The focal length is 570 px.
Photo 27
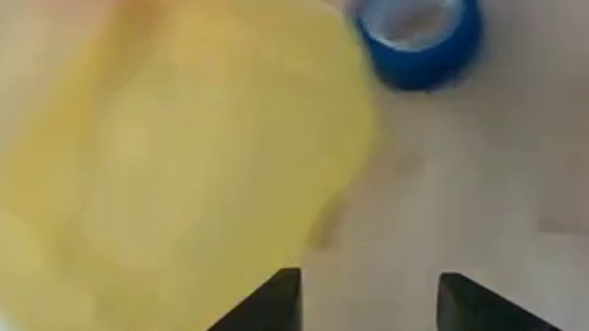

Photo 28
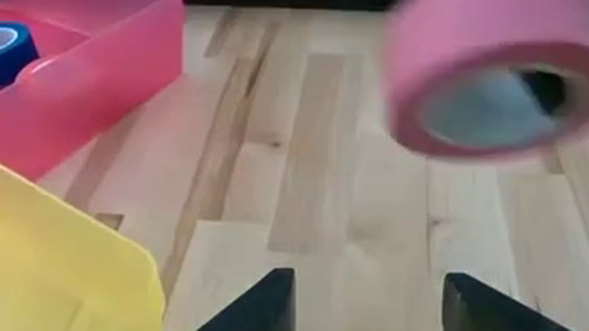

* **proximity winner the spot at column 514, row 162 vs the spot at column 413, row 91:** spot at column 413, row 91
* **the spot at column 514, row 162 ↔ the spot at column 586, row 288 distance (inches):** 4
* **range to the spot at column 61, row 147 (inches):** 15
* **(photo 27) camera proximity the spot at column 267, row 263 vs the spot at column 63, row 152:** spot at column 267, row 263
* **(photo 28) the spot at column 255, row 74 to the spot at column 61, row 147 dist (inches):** 6
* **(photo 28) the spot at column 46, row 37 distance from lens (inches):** 20
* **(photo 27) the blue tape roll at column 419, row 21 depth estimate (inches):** 11
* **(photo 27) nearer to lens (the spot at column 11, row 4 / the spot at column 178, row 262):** spot at column 178, row 262
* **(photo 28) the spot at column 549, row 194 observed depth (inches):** 13
